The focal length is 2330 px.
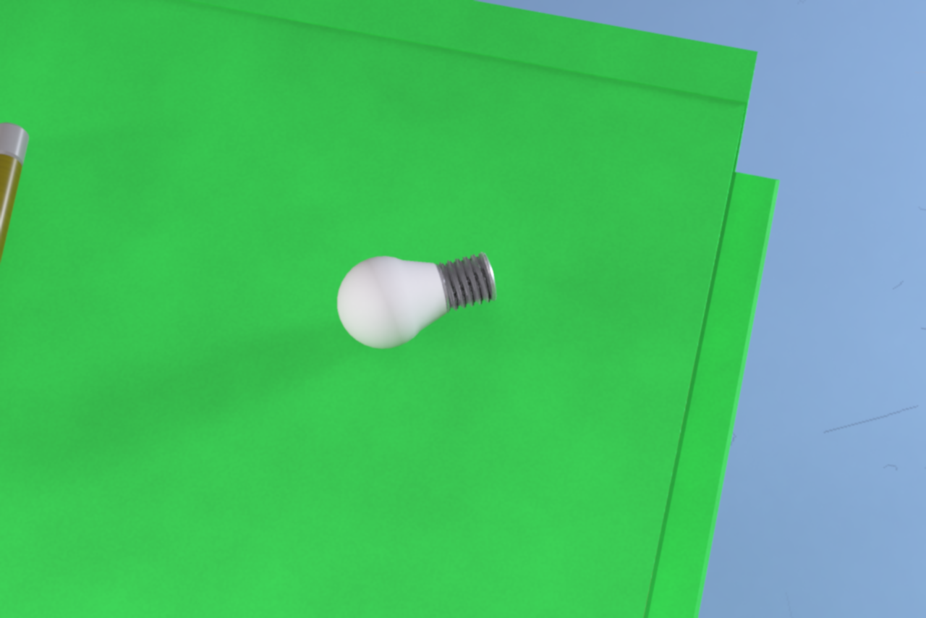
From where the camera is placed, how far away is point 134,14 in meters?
0.58

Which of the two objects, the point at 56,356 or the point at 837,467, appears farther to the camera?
the point at 837,467

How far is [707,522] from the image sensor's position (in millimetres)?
535

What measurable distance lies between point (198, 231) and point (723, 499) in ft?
1.54

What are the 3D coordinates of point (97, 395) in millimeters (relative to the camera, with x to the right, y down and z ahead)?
(-83, 20, 531)

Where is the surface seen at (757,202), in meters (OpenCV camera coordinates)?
(0.073, -0.026, 0.578)

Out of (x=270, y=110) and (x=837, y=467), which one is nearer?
(x=270, y=110)

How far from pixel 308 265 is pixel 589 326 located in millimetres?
68

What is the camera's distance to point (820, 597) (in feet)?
3.14

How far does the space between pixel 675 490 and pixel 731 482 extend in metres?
0.45

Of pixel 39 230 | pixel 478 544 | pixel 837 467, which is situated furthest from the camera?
pixel 837 467

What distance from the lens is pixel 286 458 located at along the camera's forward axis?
1.718ft

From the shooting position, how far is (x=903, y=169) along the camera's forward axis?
1.06 metres

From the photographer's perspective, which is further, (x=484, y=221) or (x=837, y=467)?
(x=837, y=467)

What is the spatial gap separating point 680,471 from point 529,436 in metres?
0.04

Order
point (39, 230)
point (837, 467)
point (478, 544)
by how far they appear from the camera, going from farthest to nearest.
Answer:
1. point (837, 467)
2. point (39, 230)
3. point (478, 544)

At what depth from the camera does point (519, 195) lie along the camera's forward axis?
0.56 m

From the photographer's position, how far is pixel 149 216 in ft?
1.82

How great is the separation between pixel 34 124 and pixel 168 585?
0.420 ft

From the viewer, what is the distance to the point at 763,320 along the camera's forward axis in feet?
3.35

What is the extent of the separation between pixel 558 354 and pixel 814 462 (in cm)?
47.1

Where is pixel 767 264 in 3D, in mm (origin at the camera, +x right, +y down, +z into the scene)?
(135, -20, 1035)

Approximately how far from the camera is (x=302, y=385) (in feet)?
1.75
